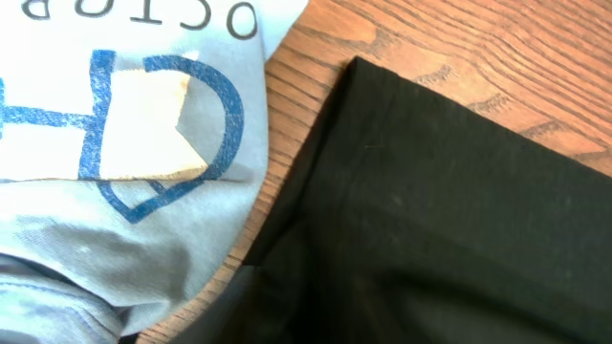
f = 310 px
Question: To line the hand up with the cloth seen at x=132, y=86, how far left or right, and how far up or down in mm? Answer in JSON. Positive means left and up.
Answer: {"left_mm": 65, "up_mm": 50}

Question: Tell me how much farther the gripper must advance to line up with the cloth seen at x=132, y=86. [mm] Answer in JSON.
Answer: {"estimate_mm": 48}

